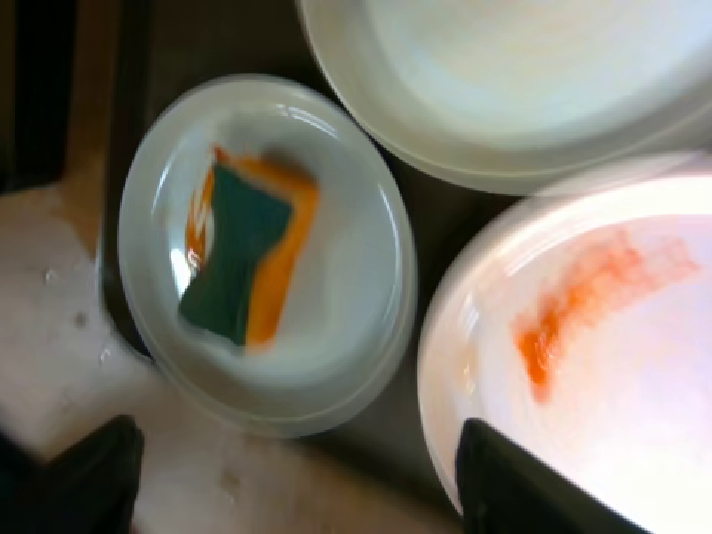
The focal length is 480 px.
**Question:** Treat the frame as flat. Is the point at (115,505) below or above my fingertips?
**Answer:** below

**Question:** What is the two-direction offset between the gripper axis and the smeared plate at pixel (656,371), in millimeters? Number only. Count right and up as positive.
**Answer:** 144, -47

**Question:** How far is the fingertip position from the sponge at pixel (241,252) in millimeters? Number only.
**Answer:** 157

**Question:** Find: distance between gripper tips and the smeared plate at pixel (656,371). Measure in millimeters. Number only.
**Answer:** 174

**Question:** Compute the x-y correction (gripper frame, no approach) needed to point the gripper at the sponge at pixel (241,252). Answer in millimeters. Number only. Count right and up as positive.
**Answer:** -28, -25

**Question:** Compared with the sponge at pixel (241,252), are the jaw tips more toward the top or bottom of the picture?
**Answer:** bottom

